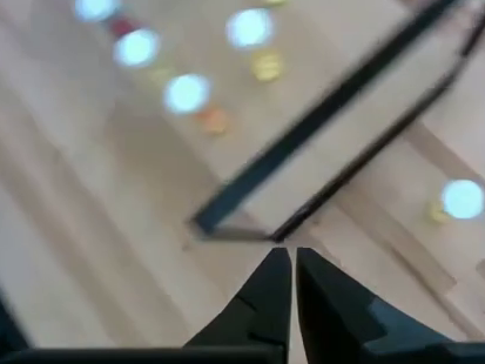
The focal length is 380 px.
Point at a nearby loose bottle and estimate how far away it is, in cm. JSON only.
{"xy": [462, 200], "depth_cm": 24.8}
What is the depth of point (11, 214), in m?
0.408
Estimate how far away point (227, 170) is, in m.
0.309
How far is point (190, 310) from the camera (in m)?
0.346
